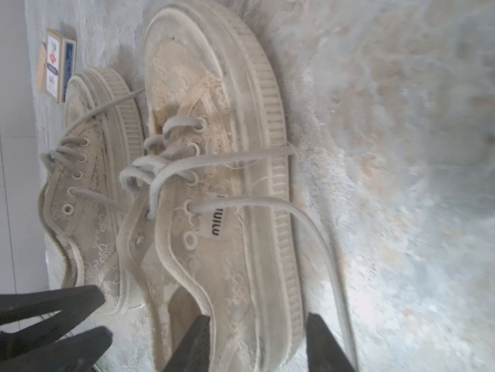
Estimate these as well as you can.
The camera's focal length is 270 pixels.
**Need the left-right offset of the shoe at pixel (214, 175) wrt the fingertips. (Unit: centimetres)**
I'd say 2.6 cm left.

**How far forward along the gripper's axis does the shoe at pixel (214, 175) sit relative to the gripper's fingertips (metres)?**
0.077 m from the fingertips.

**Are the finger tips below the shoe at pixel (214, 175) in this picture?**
Yes.

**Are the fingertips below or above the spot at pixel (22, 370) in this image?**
The fingertips appear above the spot at pixel (22, 370) in the image.

